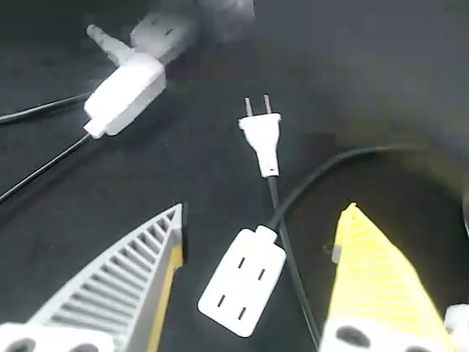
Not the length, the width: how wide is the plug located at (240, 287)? Looks like 0.030 meters.
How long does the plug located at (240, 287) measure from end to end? About 0.057 meters, I think.
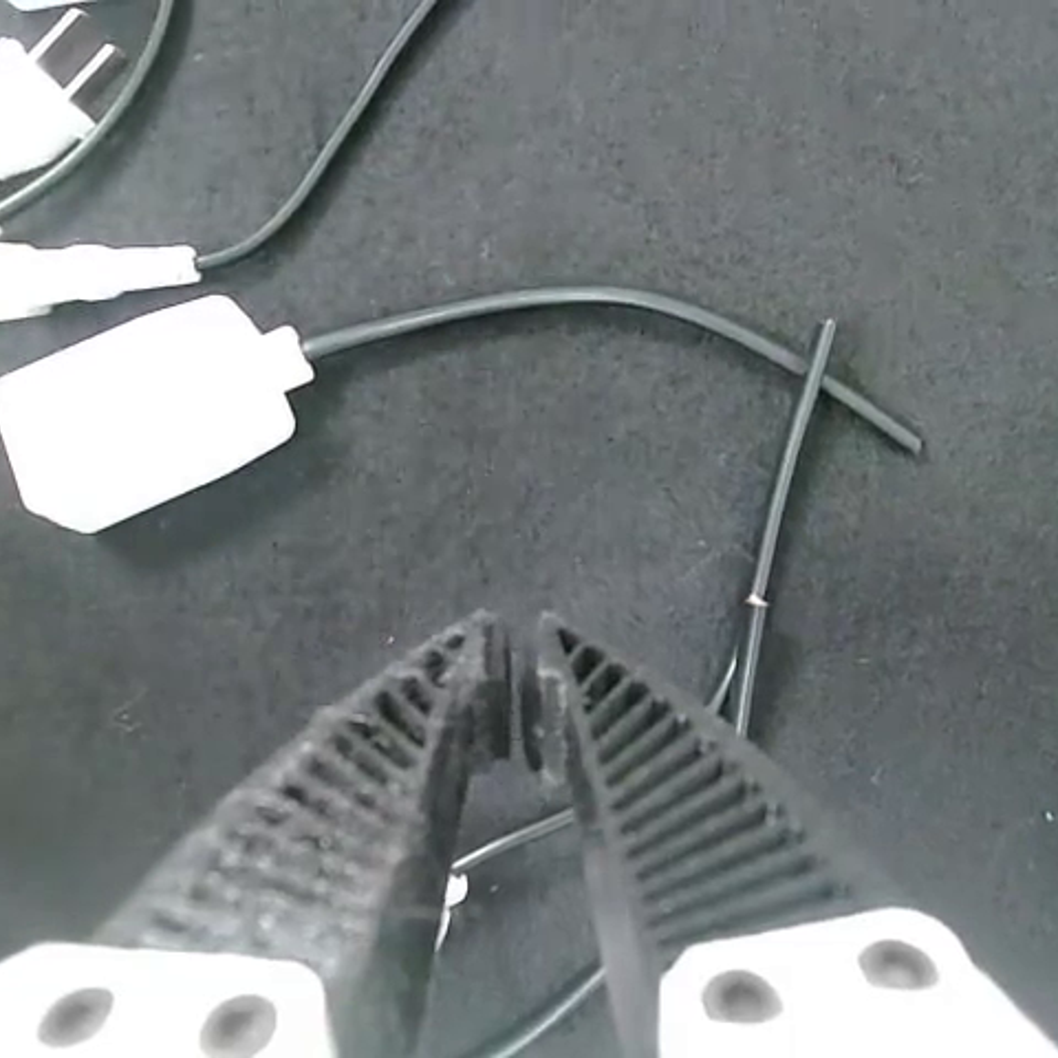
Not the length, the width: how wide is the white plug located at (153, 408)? Looks like 0.033 meters.
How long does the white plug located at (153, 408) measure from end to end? About 0.057 meters, I think.
